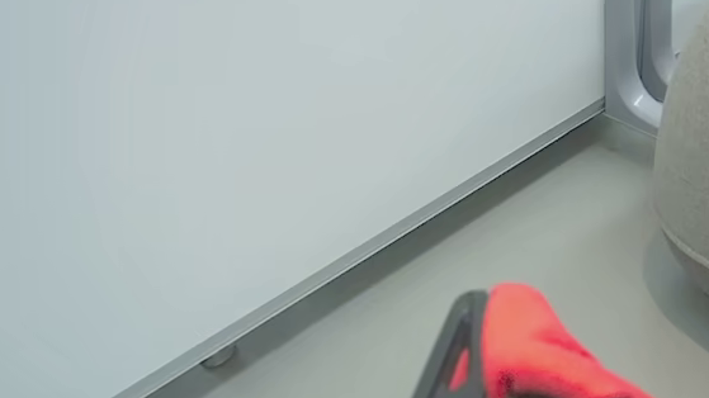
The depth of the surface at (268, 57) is 0.525 metres.
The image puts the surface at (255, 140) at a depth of 0.550 metres.
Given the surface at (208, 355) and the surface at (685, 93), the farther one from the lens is the surface at (208, 355).
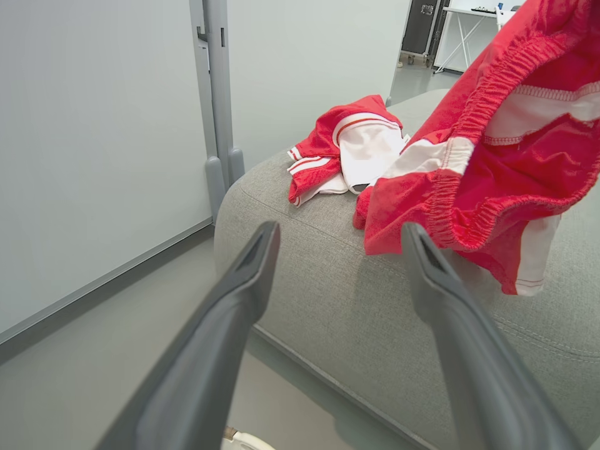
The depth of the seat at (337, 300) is 0.366 metres.
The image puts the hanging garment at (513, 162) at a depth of 0.204 metres.
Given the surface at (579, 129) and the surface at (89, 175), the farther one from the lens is the surface at (89, 175).
